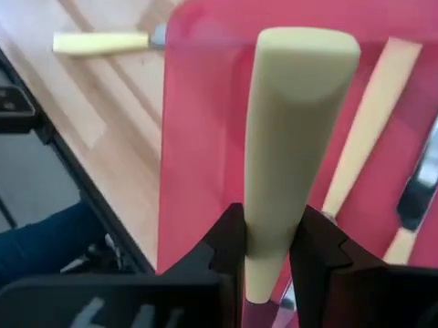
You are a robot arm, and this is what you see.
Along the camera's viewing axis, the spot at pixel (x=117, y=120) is 28.0 centimeters out.
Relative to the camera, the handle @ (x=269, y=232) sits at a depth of 8.7 centimeters.
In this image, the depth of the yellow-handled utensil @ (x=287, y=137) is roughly 6.2 centimeters.
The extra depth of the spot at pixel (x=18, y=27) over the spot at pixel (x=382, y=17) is 16.2 centimeters.
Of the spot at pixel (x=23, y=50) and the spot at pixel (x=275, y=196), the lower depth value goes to the spot at pixel (x=275, y=196).
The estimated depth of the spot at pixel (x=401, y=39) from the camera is 16.8 centimeters.
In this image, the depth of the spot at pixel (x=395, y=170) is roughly 17.5 centimeters.
